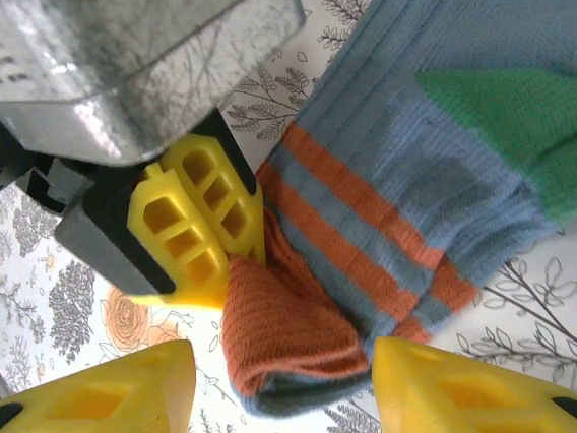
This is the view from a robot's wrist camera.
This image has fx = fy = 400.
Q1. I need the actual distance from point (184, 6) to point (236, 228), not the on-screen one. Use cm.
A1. The distance is about 9.5 centimetres.

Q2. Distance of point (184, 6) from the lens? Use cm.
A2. About 4.9 centimetres from the camera.

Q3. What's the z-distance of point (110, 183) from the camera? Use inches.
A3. It's 3.9 inches away.

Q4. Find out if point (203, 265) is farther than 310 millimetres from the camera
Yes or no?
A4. no

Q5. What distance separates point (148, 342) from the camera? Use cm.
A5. It's about 20.4 centimetres away.

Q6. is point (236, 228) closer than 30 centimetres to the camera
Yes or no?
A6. yes

